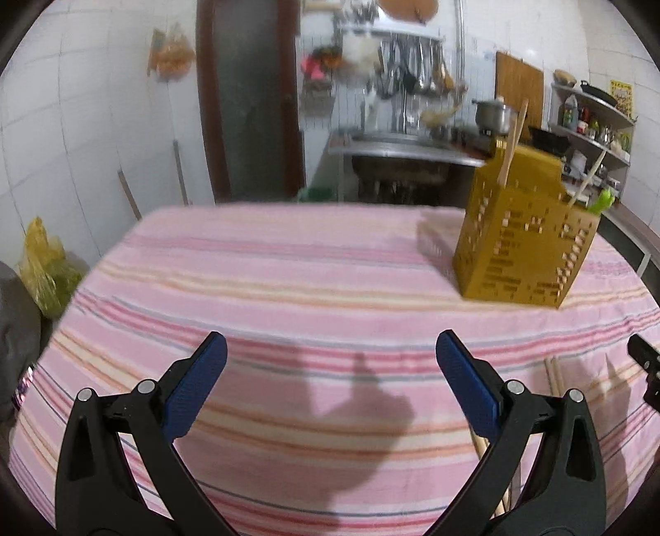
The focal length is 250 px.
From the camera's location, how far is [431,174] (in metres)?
0.988

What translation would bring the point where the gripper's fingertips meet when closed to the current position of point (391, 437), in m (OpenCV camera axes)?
(0.042, 0.085, 0.011)

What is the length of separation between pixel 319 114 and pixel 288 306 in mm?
1366

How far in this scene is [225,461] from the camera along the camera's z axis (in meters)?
0.122

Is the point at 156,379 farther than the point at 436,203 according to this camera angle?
No

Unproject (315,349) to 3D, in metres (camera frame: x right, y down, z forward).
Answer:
(-0.012, 0.072, 0.203)

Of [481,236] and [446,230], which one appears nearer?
[481,236]

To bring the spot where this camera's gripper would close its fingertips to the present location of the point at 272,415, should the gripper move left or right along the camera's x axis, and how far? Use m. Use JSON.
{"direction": "left", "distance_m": 0.041}

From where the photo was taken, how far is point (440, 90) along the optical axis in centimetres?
107.6

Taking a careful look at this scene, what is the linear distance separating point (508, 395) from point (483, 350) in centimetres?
16.1

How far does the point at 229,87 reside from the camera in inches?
46.61

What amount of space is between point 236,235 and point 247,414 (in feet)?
0.826

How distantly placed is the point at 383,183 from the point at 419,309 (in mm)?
916

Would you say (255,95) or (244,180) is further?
(244,180)

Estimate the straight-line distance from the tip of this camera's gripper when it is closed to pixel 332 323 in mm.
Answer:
96

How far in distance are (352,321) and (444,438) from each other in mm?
131

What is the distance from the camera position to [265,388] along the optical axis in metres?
0.172

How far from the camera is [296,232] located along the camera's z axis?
350 millimetres

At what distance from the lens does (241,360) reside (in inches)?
7.50

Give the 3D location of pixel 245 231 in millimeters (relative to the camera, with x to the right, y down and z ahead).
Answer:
(-122, -46, 353)

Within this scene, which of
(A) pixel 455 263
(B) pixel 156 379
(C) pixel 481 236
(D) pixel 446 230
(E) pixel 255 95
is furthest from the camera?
(E) pixel 255 95

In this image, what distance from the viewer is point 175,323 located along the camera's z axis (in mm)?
215

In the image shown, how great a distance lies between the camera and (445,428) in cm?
14.1

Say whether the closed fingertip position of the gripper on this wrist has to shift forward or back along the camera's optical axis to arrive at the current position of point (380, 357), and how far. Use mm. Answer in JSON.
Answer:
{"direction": "forward", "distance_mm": 66}

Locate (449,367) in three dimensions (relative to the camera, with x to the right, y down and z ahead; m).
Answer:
(0.050, 0.044, 0.093)

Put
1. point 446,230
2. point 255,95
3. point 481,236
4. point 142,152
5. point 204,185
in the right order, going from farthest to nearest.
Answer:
point 204,185, point 255,95, point 142,152, point 446,230, point 481,236

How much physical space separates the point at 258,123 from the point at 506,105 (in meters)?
1.379
